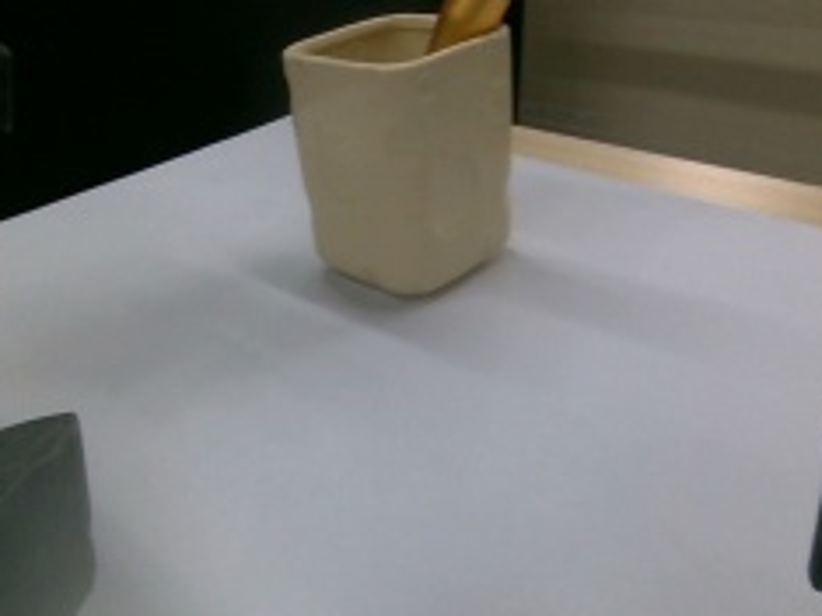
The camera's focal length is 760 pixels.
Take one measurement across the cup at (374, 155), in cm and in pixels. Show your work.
Actual size ≈ 9.6 cm
Edge pixels: (299, 155), (508, 155)
Apparent size = 508 − 299 = 209 px
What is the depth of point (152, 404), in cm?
31.5
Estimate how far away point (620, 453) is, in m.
0.262
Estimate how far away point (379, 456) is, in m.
0.275
